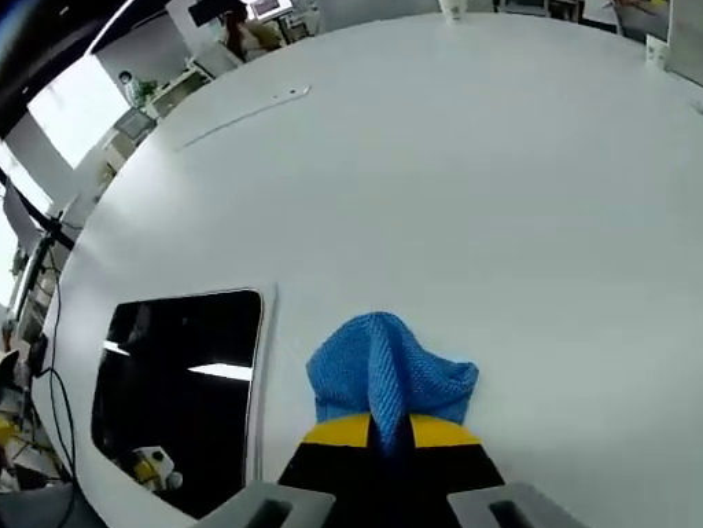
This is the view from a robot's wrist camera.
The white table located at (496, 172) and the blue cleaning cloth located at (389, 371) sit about 15.9 cm from each other.
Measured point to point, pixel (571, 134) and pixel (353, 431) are 28.4 cm apart.
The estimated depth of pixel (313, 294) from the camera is 16.7 cm.
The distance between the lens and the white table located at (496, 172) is 18.1 cm.
